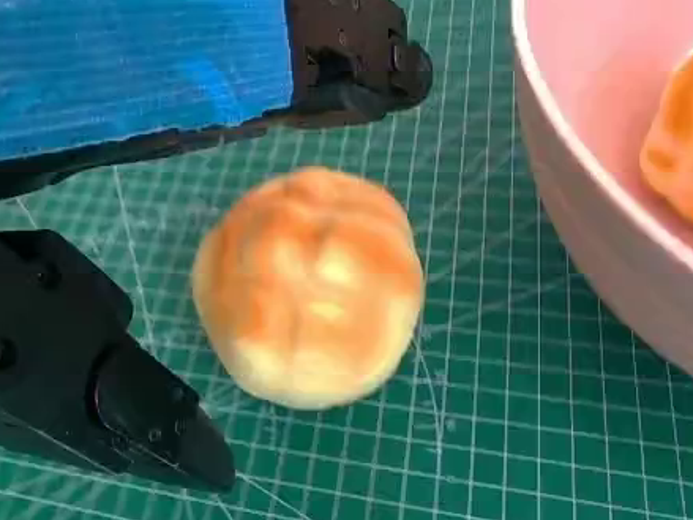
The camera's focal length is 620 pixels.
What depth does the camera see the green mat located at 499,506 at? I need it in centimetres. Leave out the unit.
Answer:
18.9
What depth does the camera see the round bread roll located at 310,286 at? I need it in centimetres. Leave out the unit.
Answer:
17.5
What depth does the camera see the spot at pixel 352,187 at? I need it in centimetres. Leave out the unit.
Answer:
20.2
